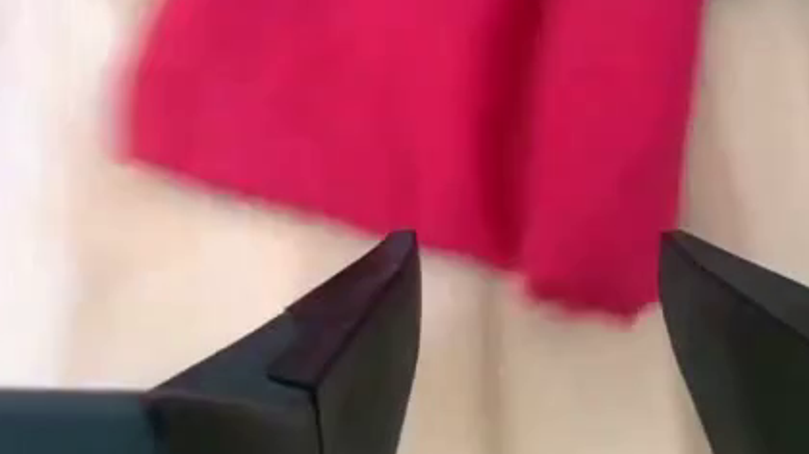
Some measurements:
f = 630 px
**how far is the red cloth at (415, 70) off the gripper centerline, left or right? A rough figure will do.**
1 in to the left.

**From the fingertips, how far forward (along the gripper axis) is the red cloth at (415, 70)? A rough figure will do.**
3 in.

